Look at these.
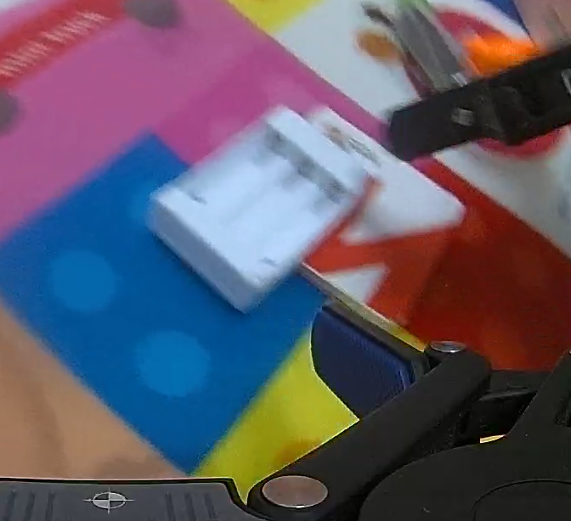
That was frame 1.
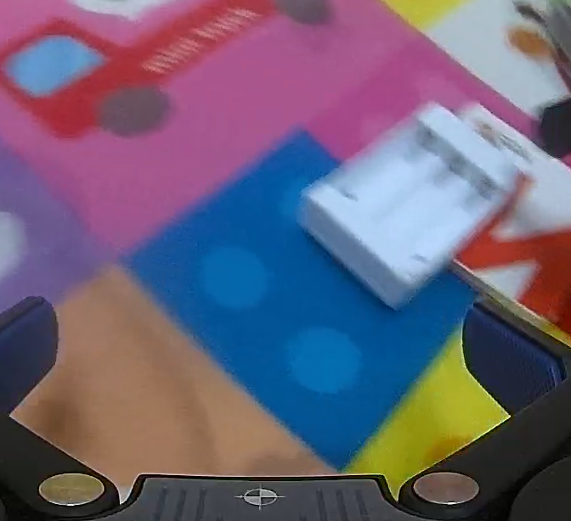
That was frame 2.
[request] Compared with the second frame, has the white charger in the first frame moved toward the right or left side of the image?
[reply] left
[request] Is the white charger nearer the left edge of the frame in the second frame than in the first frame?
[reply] no
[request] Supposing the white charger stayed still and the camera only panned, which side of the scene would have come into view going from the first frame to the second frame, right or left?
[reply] left
